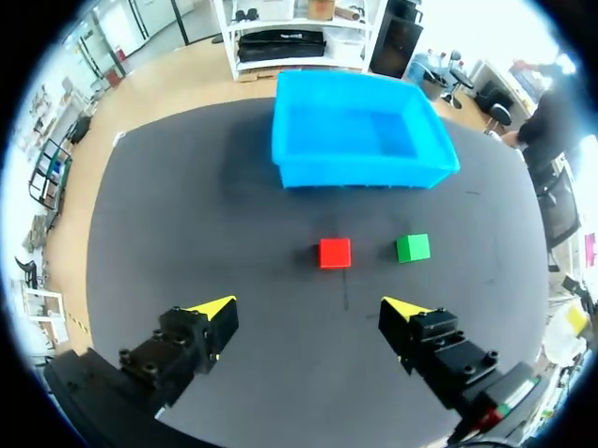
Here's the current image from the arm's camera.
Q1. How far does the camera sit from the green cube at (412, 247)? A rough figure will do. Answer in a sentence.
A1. The green cube at (412, 247) has a depth from the camera of 19cm.

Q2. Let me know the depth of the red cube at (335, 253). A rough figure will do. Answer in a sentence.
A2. The z-distance from the camera to the red cube at (335, 253) is 20cm.

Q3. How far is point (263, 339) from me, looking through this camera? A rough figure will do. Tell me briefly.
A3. Along the camera's viewing axis, point (263, 339) is 20cm out.

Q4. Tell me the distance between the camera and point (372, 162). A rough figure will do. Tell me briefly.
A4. The estimated depth of point (372, 162) from the camera is 18cm.

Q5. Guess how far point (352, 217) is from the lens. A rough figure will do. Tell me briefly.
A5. The scene depth at point (352, 217) is 24cm.

